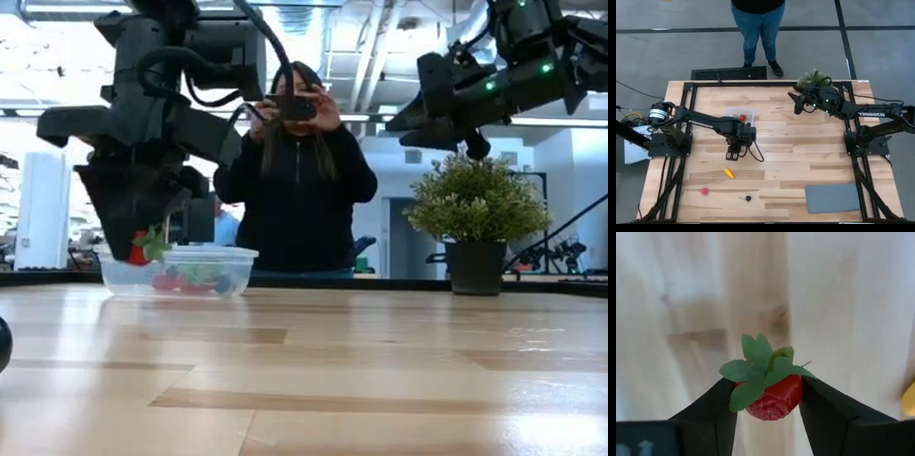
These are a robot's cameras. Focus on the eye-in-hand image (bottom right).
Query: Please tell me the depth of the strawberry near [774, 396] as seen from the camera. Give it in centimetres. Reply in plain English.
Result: The z-distance from the camera to the strawberry near [774, 396] is 8.6 cm.
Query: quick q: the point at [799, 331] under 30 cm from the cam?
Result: Yes.
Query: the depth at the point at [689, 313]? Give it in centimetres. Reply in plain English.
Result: Along the camera's viewing axis, the point at [689, 313] is 12.9 cm out.
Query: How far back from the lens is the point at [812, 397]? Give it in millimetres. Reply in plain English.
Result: Measured from the camera, the point at [812, 397] is 84 mm away.
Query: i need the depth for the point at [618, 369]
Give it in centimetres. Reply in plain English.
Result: The camera sees the point at [618, 369] at a depth of 13.4 cm.
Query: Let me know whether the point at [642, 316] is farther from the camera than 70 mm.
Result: Yes.
